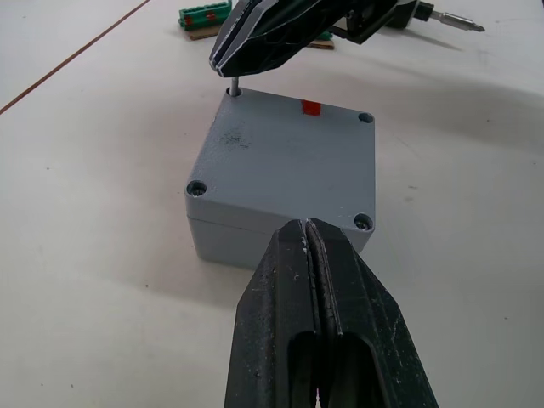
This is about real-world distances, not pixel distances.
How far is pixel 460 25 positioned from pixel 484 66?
0.149ft

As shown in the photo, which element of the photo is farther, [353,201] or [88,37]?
[88,37]

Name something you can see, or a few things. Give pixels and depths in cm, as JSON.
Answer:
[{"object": "thin metal screw", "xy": [232, 87], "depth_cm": 15.9}, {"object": "lid", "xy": [284, 157], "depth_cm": 14.5}]

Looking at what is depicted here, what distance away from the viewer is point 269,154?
0.145 m

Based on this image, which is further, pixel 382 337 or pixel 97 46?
pixel 97 46

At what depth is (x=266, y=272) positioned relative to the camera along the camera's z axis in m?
0.074

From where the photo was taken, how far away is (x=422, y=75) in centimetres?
29.3

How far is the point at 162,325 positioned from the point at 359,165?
11.4cm

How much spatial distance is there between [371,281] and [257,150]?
0.297 ft

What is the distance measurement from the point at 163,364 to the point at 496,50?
402mm

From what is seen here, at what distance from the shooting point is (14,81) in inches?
9.13

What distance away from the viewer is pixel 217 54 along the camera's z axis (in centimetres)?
14.9

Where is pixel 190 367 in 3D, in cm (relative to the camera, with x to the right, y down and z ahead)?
(-3.5, 7.0, 14.2)

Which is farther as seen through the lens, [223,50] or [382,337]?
[223,50]

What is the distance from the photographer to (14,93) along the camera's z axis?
8.88 inches

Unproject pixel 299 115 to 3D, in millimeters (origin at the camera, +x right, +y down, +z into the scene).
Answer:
(13, -41, 156)

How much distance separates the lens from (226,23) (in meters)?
0.148

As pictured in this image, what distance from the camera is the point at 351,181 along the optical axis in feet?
0.458
